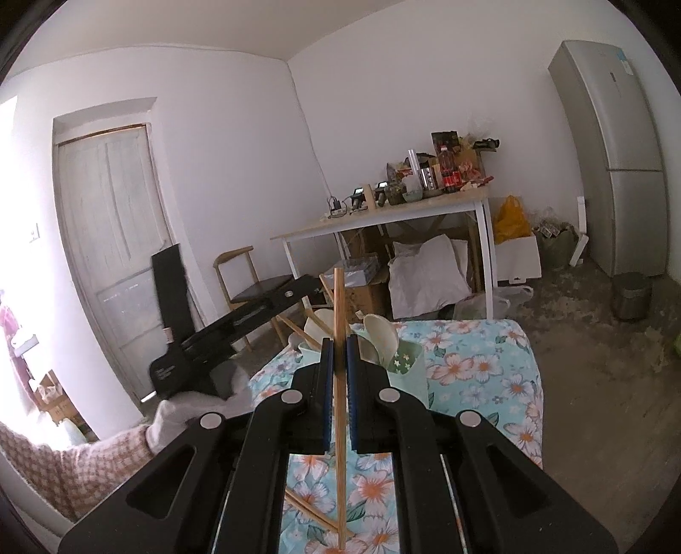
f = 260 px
Of the two, point (421, 79) and point (324, 253), the one nearest the camera is point (421, 79).
Between point (367, 156) and point (294, 447), the one that lies farther from the camera is point (367, 156).
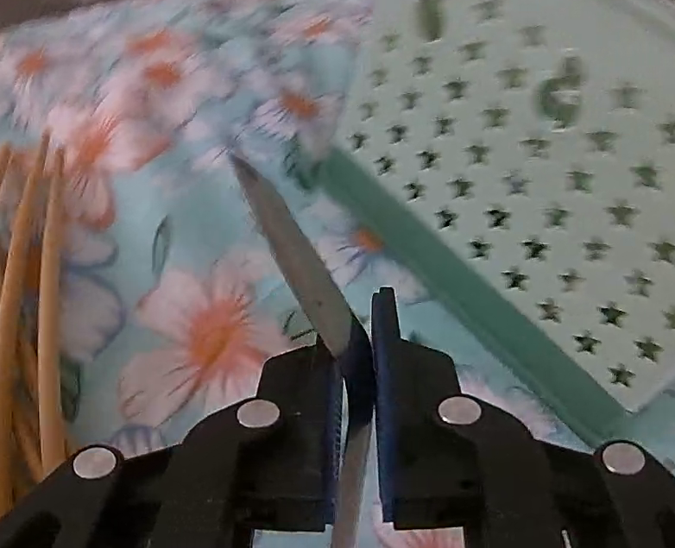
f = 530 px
Of the two, point (105, 133) and point (295, 91), the one nearest the camera is point (105, 133).
Between point (474, 164) and point (293, 181), the one that lies farther from the camera is point (293, 181).
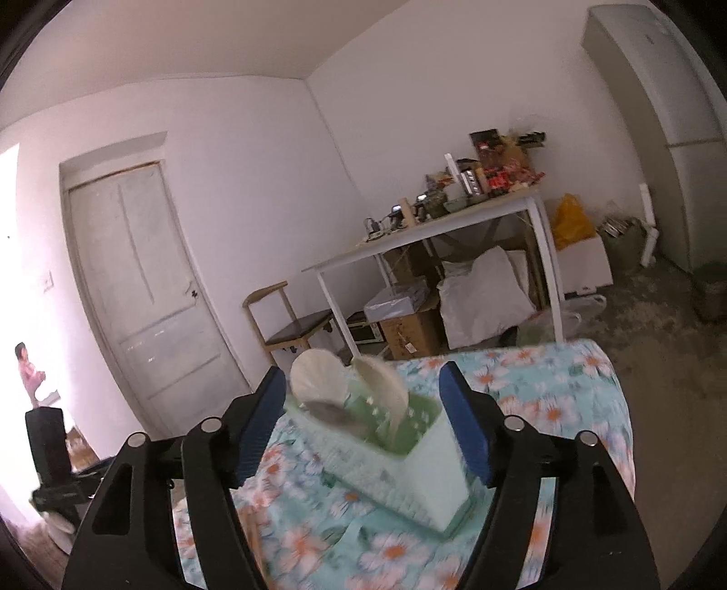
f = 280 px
Of the two, point (202, 95) and point (334, 519), the one nearest the camera is point (334, 519).
Between point (457, 358) and point (229, 442), the one that lies farther from the camera is point (457, 358).
